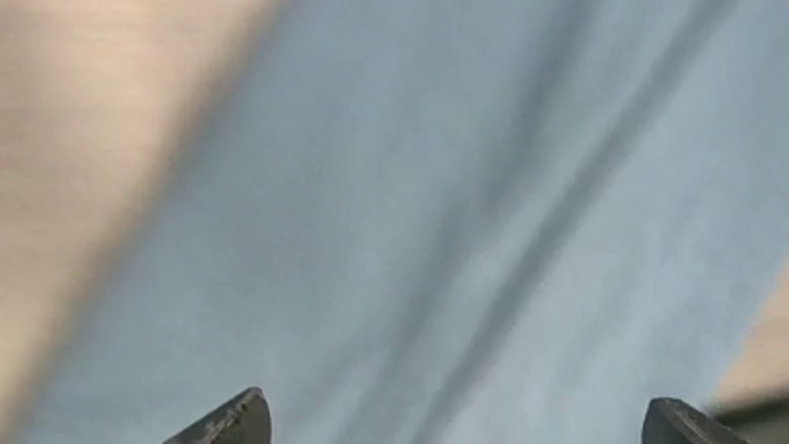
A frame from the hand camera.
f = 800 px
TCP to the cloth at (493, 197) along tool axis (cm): 14
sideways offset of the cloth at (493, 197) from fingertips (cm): right 1
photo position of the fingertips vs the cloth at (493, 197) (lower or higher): lower
